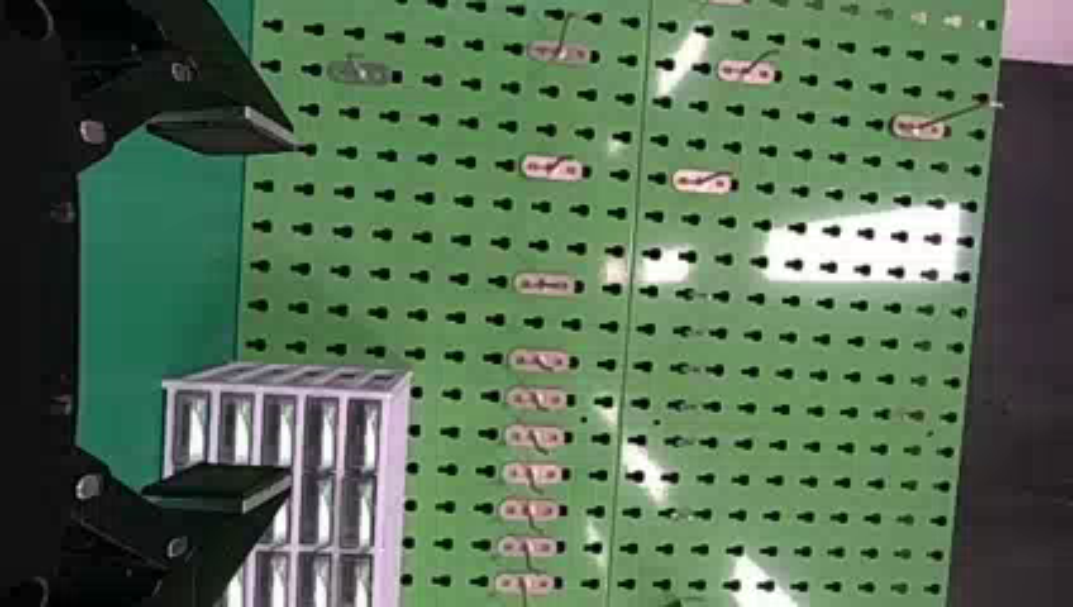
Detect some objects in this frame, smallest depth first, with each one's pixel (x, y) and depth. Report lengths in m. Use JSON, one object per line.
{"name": "white drawer organizer", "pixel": [342, 431], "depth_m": 0.529}
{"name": "green pegboard", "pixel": [676, 307], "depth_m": 0.711}

